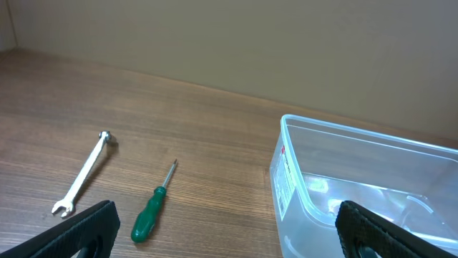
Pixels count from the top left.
Is the claim 'the container at pixel (339,163) is not on the left side of the photo' correct?

Yes

If this photo were rotated 180 degrees, would the green screwdriver at pixel (145,222) end up right of centre?

Yes

